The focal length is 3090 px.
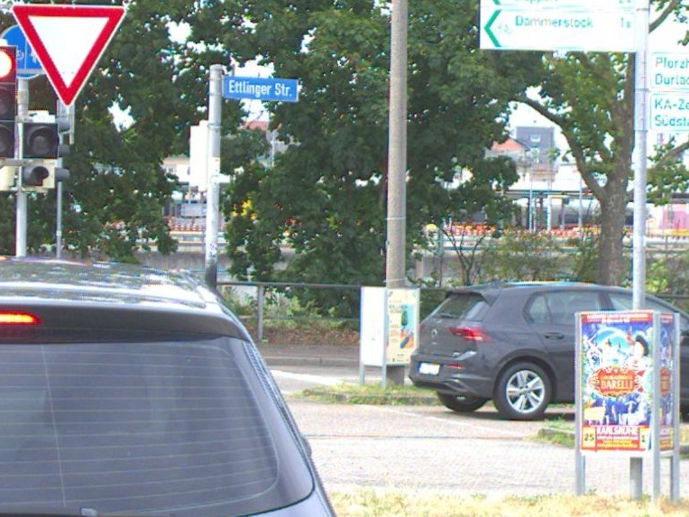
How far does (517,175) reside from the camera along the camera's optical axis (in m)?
47.8

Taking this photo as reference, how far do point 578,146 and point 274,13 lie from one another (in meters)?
6.57

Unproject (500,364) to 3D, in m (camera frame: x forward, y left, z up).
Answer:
(32.33, -1.64, -1.11)

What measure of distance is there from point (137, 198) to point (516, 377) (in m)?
19.2

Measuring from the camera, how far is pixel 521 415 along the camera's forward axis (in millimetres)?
33012

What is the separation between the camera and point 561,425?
3184 cm

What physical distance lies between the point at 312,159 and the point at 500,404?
16.5 meters

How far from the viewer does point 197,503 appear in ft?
21.9

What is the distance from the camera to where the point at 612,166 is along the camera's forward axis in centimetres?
4899

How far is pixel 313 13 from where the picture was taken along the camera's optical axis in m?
46.1

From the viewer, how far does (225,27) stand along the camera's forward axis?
1832 inches

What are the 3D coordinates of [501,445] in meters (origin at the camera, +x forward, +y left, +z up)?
(28.34, -1.45, -1.70)

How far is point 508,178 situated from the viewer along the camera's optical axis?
162 ft

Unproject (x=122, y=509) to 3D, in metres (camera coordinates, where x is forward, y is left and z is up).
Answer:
(6.70, 0.48, -0.54)

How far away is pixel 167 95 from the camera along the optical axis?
46.6 m
